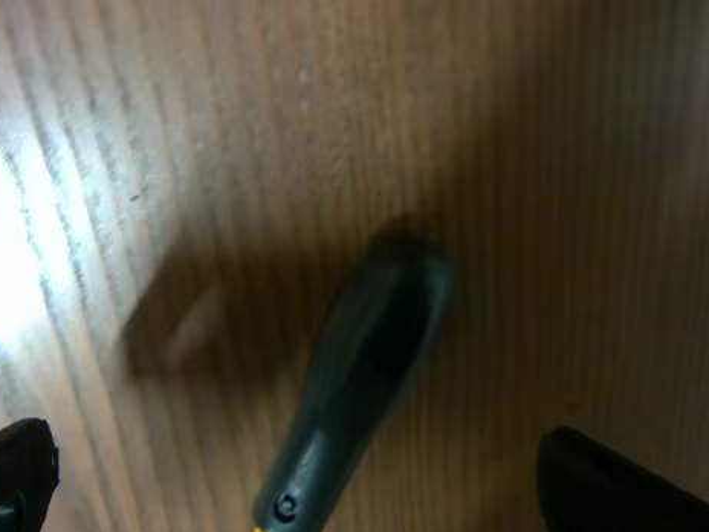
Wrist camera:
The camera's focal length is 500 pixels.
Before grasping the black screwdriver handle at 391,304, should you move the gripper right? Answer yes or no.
Yes.
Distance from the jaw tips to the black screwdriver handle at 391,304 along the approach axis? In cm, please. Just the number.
1.4
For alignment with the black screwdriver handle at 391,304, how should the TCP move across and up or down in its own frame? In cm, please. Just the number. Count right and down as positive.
[1.9, -2.4]
